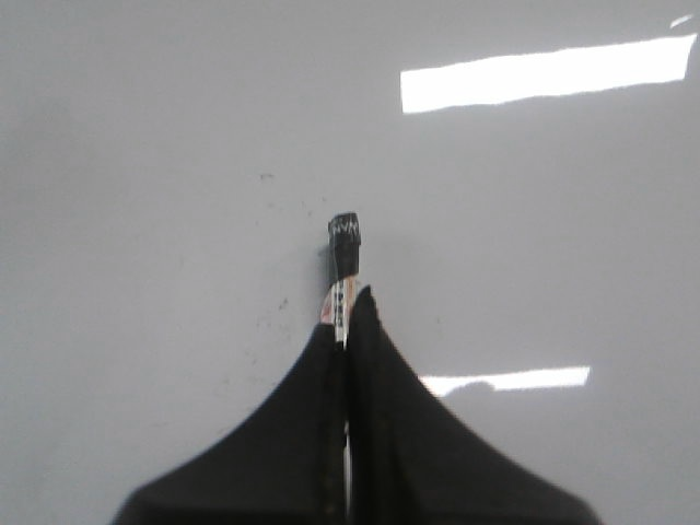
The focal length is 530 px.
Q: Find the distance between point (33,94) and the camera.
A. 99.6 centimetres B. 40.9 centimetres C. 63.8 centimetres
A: B
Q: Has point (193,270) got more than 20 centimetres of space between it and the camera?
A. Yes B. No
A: A
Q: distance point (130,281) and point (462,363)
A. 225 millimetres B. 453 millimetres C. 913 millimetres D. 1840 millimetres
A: A
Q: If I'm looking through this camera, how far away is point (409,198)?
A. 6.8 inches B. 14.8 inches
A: B
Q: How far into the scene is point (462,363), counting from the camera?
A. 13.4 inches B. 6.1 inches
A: A
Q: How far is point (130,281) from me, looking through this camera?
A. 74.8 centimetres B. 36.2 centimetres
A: B
